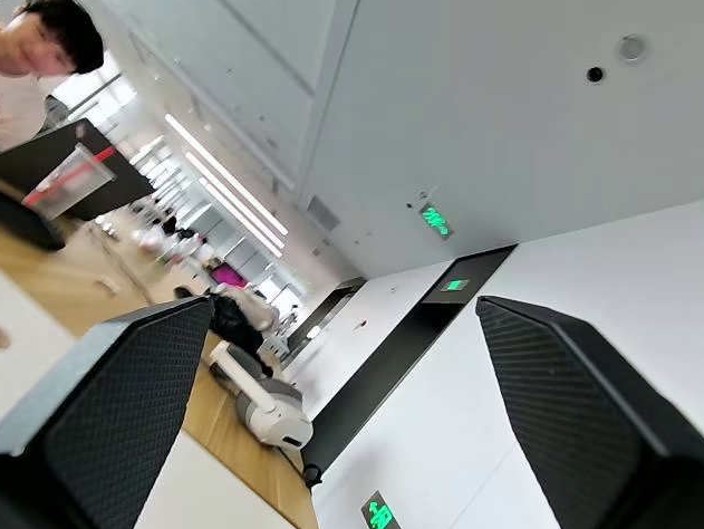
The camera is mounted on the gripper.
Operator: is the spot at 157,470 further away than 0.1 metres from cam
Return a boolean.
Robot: False
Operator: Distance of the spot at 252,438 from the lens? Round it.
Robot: 62 centimetres.
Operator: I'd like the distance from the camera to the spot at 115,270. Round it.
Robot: 86 centimetres.
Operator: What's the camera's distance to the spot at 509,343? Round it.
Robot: 8 centimetres.
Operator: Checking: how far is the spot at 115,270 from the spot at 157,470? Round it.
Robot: 97 centimetres.
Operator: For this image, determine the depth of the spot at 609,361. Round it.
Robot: 6 centimetres.
